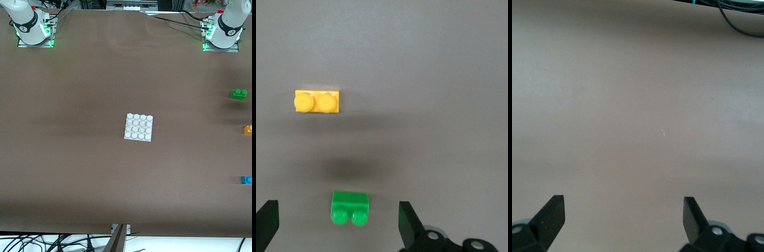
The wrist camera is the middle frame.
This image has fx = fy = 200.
I'd like to know the vertical offset, gripper frame, from my fingers' line to the green brick near (x=349, y=208). Answer: Down 8.4 cm.
Which way is the yellow block near (x=317, y=101), left or right of the gripper jaws? Answer: Left.
What forward advance puts the fingertips level with the yellow block near (x=317, y=101)? Answer: 13.3 cm.
